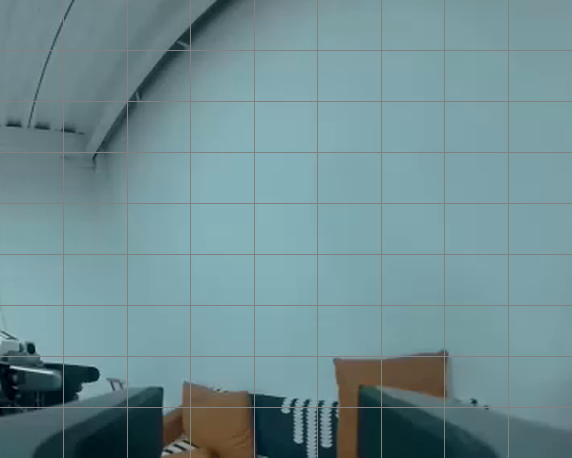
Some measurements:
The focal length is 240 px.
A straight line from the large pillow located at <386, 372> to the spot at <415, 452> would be 0.79 m long.
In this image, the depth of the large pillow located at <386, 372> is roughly 0.67 m.
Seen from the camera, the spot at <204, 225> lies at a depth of 1.19 m.
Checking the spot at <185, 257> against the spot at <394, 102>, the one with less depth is the spot at <394, 102>.
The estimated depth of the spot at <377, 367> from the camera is 0.70 m.
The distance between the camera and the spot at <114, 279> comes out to 1.71 m.
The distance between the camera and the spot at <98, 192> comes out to 1.81 m.
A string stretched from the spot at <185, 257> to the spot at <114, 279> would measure 1.02 m.
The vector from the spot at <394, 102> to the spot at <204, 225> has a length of 0.97 m.
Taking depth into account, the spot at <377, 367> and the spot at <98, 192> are 2.40 m apart.
